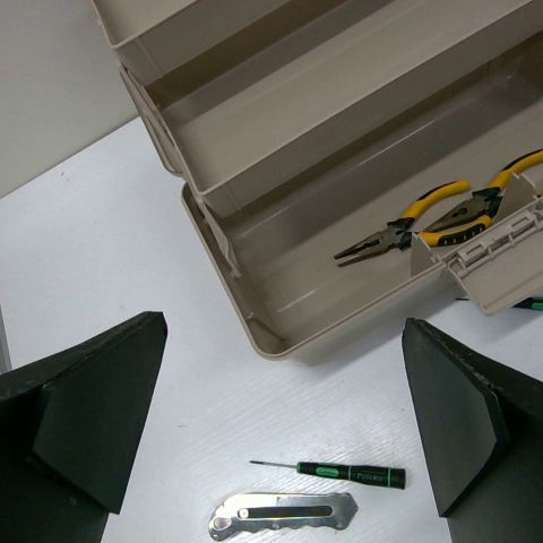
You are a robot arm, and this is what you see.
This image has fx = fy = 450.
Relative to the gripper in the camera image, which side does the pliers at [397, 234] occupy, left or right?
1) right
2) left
1)
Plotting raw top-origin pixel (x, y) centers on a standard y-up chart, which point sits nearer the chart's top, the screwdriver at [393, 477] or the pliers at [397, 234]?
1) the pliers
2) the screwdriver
2)
